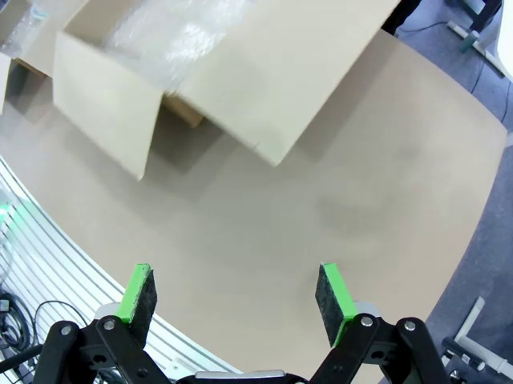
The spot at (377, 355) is 306 millimeters above the table.
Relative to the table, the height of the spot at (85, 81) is 127 millimeters.
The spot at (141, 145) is 113 millimeters above the table.
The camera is 404 millimeters above the table.
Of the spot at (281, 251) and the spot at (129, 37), the spot at (129, 37) is higher.
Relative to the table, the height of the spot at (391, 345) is 311 millimeters.
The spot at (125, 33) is 39 millimeters above the table.
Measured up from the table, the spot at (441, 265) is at 0 millimeters.
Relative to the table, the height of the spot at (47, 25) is 70 millimeters.
